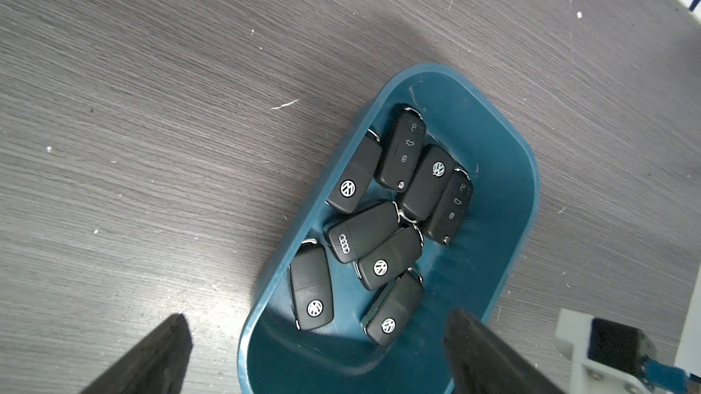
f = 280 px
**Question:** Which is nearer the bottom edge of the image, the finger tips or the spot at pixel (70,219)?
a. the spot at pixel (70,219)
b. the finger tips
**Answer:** b

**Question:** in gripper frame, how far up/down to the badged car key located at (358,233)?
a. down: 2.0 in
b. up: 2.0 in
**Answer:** a

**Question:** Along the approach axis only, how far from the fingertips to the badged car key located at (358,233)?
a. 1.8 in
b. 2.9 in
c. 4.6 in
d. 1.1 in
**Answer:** c

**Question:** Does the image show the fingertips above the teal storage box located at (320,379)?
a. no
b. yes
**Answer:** b

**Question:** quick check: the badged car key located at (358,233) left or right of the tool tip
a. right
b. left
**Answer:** a

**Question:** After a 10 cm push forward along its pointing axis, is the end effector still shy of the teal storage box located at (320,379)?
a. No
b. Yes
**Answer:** a

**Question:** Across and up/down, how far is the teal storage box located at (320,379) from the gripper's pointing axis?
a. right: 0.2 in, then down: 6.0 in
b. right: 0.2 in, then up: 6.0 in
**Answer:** a

